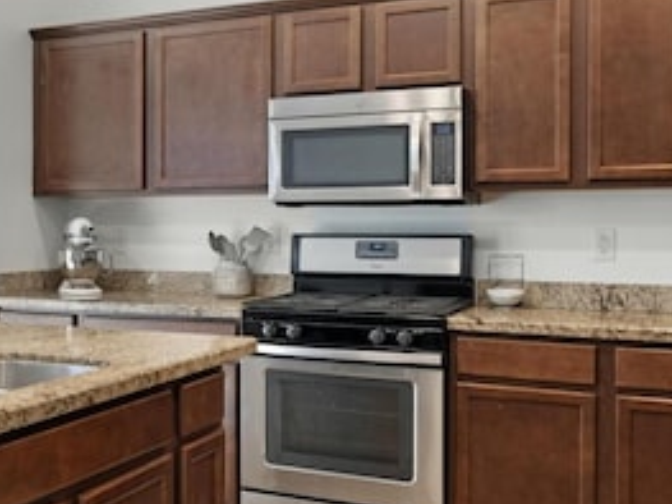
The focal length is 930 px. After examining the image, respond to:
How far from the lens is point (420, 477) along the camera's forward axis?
134 inches

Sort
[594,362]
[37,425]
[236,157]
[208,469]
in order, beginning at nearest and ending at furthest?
[37,425]
[208,469]
[594,362]
[236,157]

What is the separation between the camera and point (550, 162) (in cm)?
359

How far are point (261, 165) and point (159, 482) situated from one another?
200 cm

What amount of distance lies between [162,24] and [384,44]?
3.29ft

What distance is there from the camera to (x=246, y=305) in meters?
3.63

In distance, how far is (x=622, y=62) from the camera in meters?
3.50

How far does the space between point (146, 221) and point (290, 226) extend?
73 cm

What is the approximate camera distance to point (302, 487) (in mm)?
3549

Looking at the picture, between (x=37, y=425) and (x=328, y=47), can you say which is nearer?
(x=37, y=425)

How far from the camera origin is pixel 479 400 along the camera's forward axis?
340cm

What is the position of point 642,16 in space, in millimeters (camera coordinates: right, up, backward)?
(1025, 811, -3475)

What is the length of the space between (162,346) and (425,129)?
5.34 ft

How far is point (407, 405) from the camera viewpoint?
3415 millimetres

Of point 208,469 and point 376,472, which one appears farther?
point 376,472

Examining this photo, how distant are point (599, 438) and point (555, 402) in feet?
0.56

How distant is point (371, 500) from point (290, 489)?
0.31 meters

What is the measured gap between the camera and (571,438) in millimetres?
3319

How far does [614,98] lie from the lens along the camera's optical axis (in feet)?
11.5

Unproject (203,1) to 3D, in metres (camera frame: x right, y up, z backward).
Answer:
(-0.63, 1.18, -4.34)

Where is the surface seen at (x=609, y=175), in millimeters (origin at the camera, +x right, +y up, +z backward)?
(933, 271, -3536)

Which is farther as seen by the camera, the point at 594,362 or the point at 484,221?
the point at 484,221

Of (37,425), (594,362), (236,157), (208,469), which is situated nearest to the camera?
(37,425)
